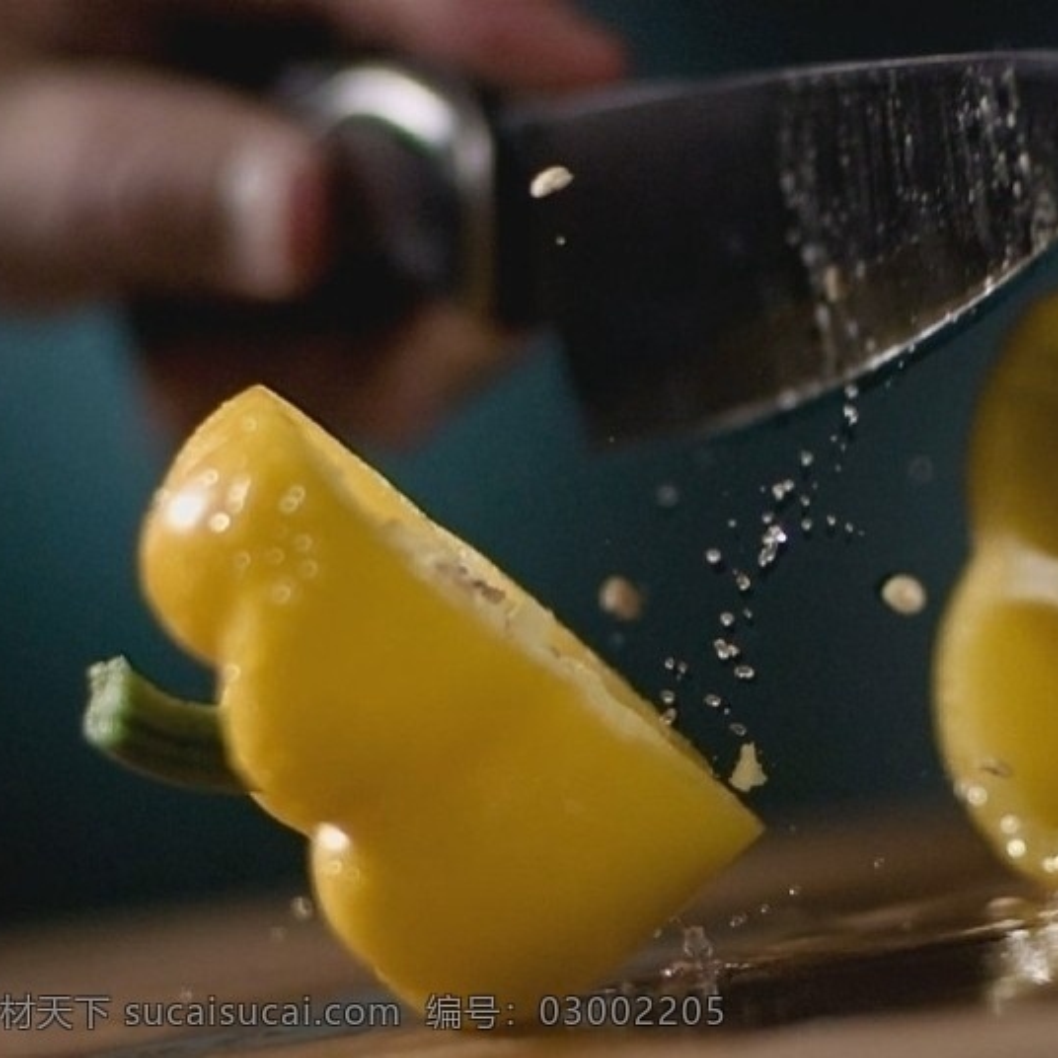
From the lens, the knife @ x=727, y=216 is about 41.2 centimeters away.
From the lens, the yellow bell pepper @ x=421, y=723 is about 31.0 centimeters away.
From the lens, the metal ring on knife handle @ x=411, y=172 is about 43.5 centimeters away.
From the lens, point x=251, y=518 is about 30.1 centimeters away.
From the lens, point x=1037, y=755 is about 37.8 centimeters away.
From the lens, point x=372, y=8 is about 45.8 centimeters away.
